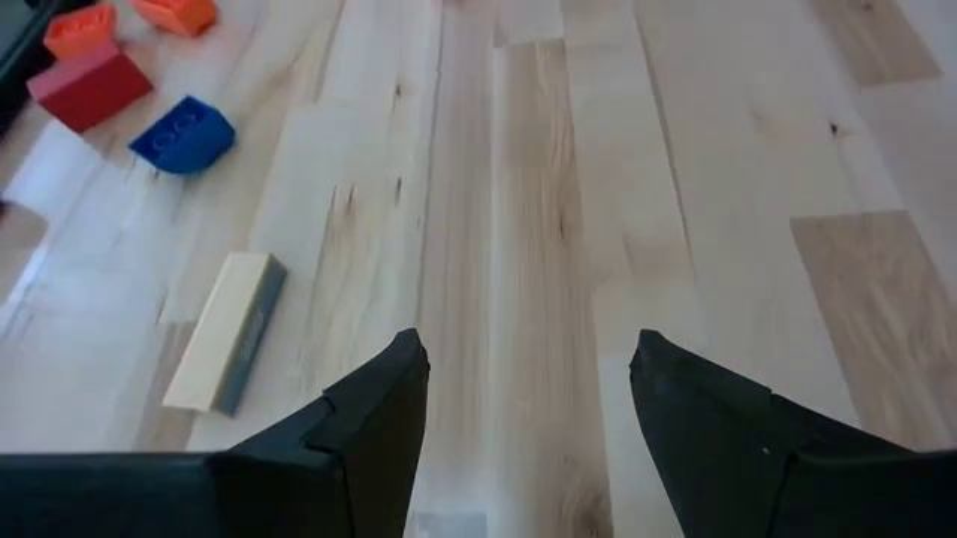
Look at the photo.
- How wide is the tan block located at (226, 332), so I know how far to open the claw?
- 3.0 cm
- The tan block located at (226, 332): how long?
- 7.5 cm
- How wide is the blue block located at (181, 136), so I know how far to open the claw?
- 4.7 cm
- How far are the blue block located at (181, 136) and the tan block located at (226, 332) from each other?
- 14.1 cm
